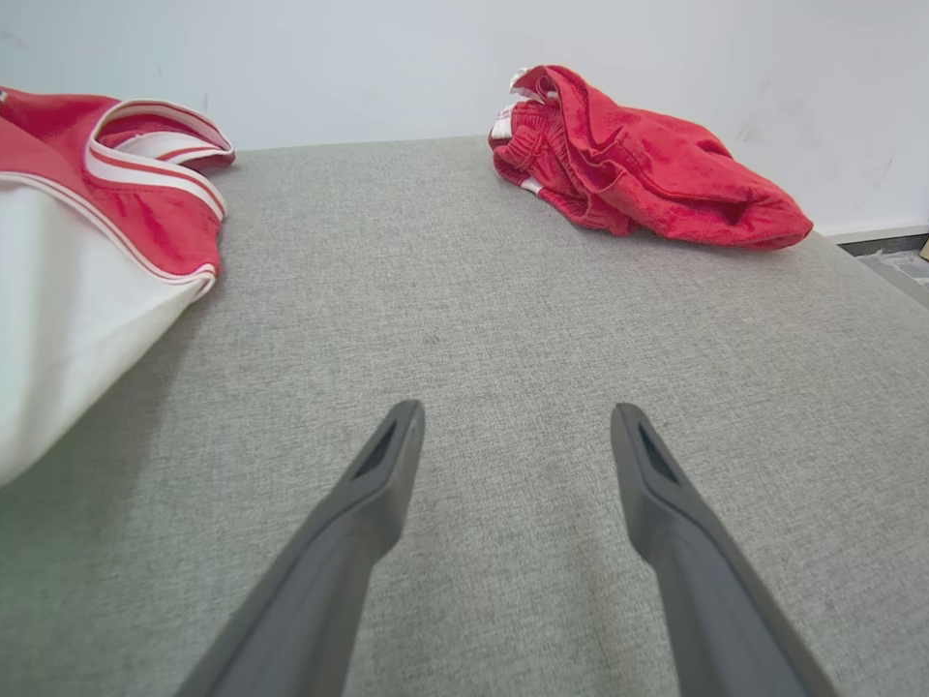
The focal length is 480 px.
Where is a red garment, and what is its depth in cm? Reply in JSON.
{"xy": [625, 166], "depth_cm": 24.8}
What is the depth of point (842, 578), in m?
0.150
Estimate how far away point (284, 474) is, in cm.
15.3
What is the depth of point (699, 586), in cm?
6.9
